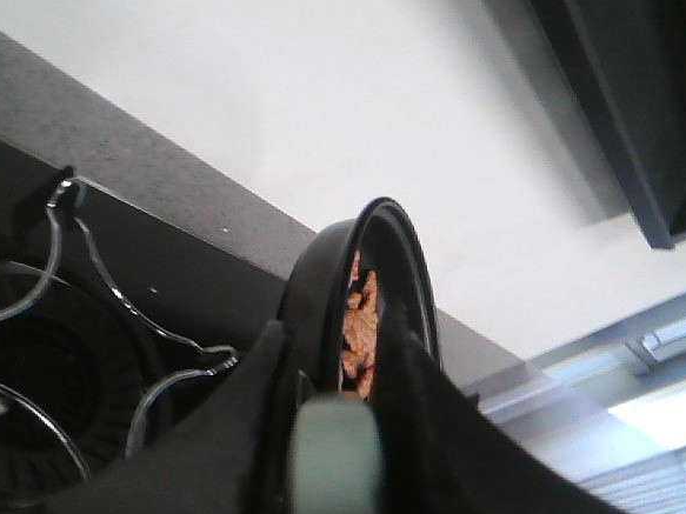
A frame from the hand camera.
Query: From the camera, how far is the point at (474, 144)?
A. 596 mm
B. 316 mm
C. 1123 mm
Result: A
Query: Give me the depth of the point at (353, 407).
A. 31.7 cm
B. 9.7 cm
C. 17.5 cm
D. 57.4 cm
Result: B
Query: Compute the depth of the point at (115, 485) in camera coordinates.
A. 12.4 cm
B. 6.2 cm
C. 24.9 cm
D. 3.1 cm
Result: B
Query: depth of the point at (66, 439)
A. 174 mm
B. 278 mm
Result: B
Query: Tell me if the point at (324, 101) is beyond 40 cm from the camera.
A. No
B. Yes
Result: B
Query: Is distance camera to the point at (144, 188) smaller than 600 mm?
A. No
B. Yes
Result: B
